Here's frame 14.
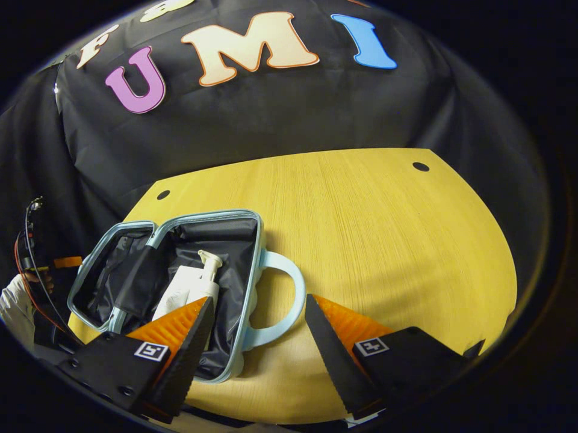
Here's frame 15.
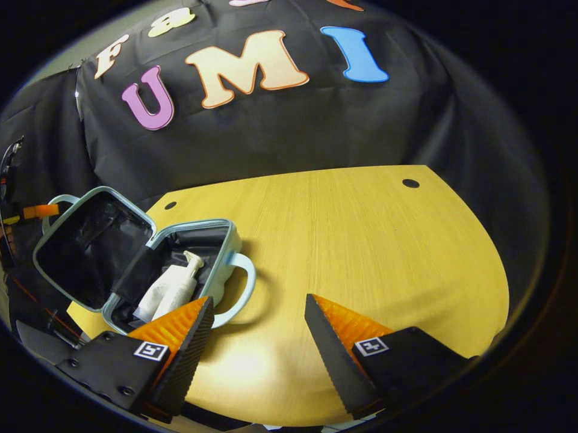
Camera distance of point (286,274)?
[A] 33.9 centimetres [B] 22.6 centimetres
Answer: A
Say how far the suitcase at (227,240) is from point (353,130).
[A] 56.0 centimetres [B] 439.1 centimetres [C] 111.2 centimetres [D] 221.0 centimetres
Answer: A
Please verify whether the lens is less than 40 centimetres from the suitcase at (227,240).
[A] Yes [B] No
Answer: A
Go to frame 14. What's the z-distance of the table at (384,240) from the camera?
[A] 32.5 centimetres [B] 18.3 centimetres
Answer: A
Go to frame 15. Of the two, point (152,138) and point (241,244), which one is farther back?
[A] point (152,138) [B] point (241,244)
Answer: A
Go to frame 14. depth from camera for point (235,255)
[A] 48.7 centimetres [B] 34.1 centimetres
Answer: B
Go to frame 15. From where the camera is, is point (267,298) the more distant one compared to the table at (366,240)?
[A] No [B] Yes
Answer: A
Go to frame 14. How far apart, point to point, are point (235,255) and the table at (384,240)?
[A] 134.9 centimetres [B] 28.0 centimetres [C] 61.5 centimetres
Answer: B
